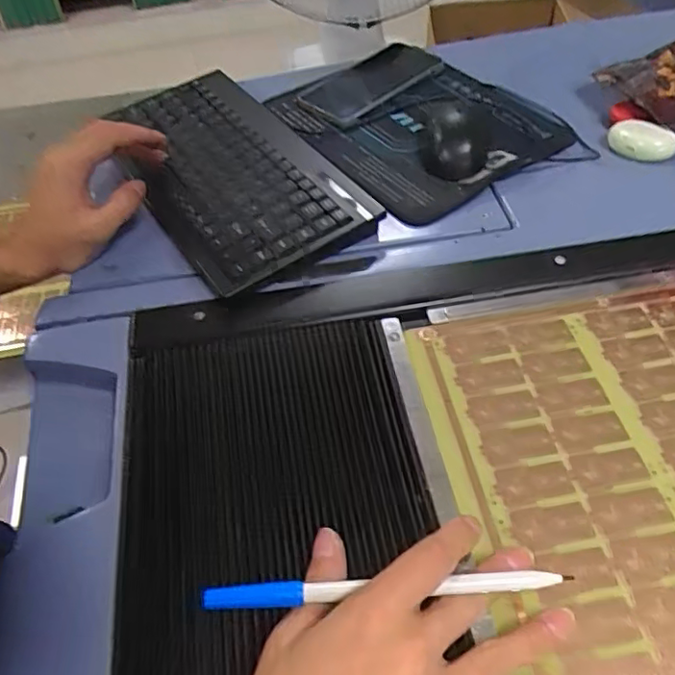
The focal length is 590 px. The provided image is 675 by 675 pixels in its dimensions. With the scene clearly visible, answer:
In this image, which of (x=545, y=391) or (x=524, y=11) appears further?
(x=524, y=11)

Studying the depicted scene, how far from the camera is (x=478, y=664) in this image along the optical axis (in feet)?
0.858

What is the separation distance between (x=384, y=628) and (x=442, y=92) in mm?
534

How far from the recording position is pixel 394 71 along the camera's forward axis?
64.1cm

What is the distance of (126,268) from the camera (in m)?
0.468

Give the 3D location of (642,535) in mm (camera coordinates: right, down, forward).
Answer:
(168, 109, 324)

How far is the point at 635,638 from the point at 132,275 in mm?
406

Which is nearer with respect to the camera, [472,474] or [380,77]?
[472,474]

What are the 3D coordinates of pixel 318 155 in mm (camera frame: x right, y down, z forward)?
(-17, -161, 518)

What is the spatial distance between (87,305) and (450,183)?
318 mm

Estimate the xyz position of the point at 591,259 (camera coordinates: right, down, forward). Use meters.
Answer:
(0.198, -0.061, 0.458)

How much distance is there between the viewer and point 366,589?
268 millimetres

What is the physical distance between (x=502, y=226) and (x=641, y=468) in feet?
0.732

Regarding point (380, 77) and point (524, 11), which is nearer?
point (380, 77)

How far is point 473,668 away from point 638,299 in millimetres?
289

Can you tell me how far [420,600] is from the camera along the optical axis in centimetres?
27.1

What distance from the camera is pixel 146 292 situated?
1.488 feet

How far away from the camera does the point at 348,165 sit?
1.721 ft

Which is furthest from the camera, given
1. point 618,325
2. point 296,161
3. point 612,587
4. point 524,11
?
point 524,11

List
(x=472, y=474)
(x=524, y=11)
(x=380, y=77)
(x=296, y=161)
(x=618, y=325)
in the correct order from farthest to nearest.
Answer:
(x=524, y=11) → (x=380, y=77) → (x=296, y=161) → (x=618, y=325) → (x=472, y=474)

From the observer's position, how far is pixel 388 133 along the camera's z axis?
22.72 inches

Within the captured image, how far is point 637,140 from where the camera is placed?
1.890 ft
